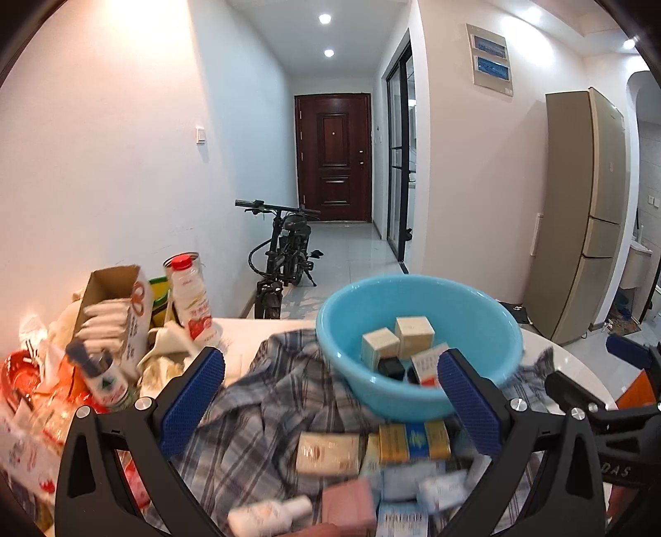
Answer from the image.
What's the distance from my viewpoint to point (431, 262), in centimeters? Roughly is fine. The depth is 156 centimeters.
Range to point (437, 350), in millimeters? Somewhere near 308 millimeters.
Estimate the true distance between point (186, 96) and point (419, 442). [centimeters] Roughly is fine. I'd say 145 centimeters.
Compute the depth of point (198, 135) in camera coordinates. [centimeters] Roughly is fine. Roughly 102 centimeters from the viewpoint.
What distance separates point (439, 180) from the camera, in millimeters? It's 1325 millimeters away.
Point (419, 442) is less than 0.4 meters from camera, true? Yes.
